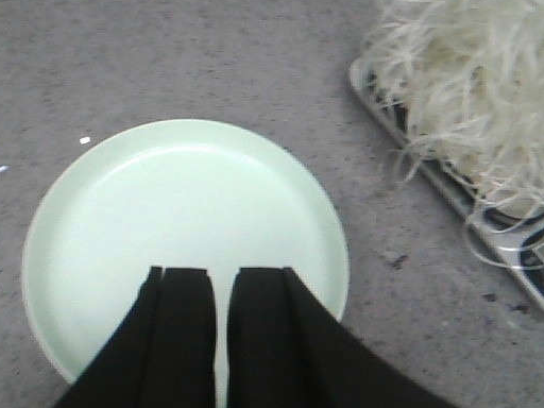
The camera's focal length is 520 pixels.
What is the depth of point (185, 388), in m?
0.077
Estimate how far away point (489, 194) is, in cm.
28.7
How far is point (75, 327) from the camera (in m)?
0.291
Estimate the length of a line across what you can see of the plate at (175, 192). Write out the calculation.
Actual size ≈ 17.9 cm
Edges: (57, 370), (298, 160)
Apparent size = √((298 − 57)² + (370 − 160)²) = 320 px
